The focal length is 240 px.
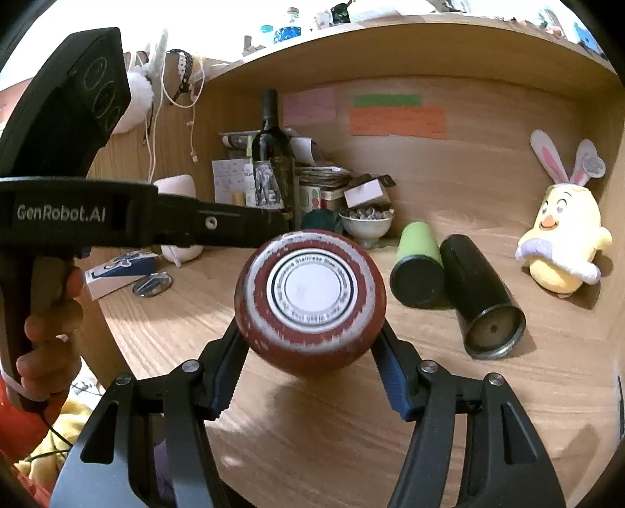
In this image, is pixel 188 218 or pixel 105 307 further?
pixel 105 307

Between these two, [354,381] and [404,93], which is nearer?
[354,381]

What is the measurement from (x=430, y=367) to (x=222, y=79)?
1.779 ft

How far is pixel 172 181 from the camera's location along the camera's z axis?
35.1 cm

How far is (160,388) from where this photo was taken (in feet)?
0.217

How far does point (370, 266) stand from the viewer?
0.093 metres

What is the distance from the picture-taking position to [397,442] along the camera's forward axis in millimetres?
119

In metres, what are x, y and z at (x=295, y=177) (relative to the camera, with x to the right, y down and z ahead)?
(-0.024, -0.154, 0.437)

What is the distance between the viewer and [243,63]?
300 millimetres

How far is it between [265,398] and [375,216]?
361 mm

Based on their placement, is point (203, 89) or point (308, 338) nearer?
point (308, 338)

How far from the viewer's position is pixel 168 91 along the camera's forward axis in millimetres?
341

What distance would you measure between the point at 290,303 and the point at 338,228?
1.077 ft

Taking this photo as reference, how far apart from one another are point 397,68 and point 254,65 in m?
0.258

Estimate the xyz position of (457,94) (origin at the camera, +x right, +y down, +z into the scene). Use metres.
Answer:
(0.286, -0.316, 0.313)

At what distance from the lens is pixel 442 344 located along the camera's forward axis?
203 millimetres

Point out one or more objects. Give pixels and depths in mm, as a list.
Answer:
- desk (391,430): 129 mm

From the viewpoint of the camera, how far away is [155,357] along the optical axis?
0.634ft
